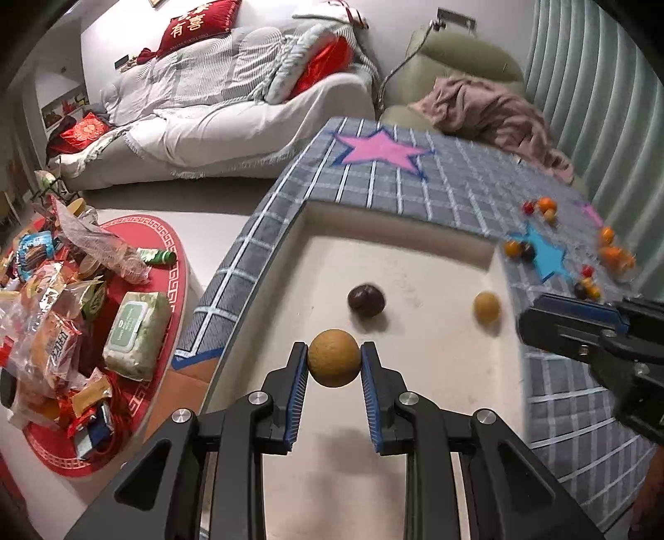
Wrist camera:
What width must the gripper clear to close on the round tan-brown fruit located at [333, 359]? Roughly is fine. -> 2 centimetres.
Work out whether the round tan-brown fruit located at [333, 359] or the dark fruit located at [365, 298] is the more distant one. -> The dark fruit.
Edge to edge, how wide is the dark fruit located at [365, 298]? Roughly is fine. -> 3 centimetres.
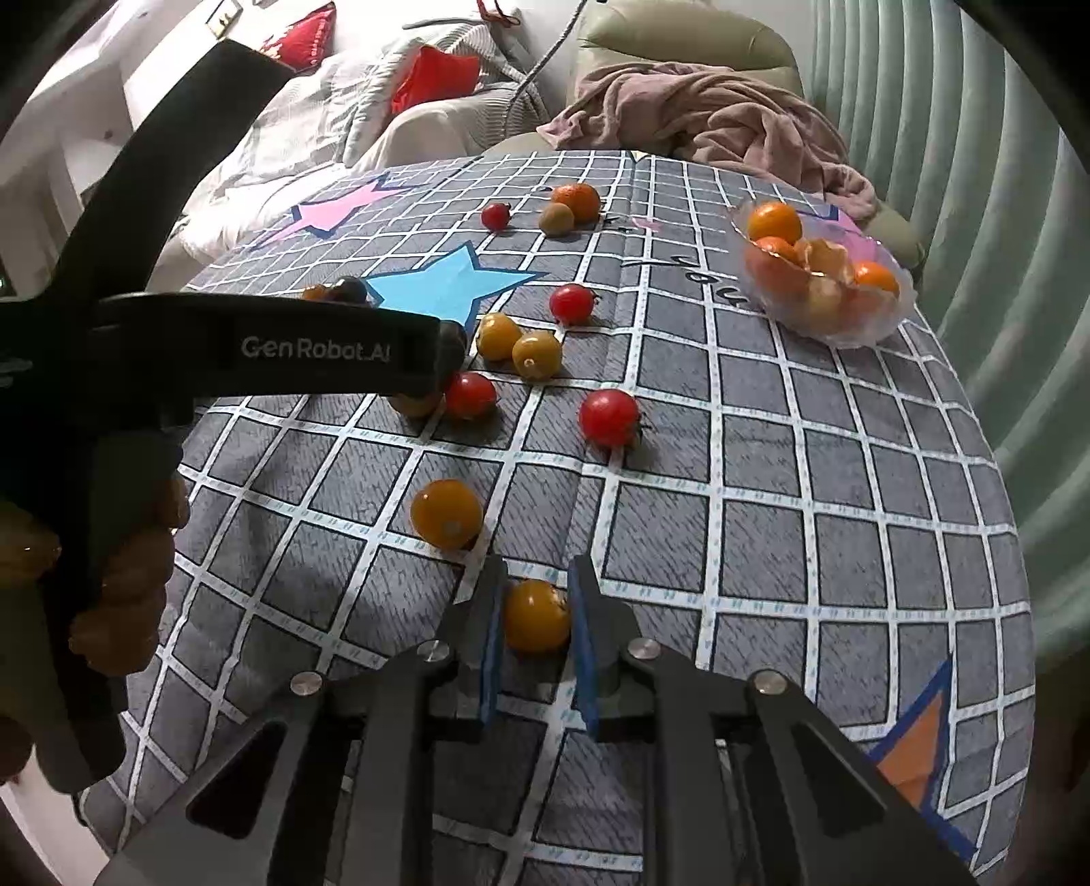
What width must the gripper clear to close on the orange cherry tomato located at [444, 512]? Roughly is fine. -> 2 centimetres.
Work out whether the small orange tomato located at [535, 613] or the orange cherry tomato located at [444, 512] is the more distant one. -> The orange cherry tomato.
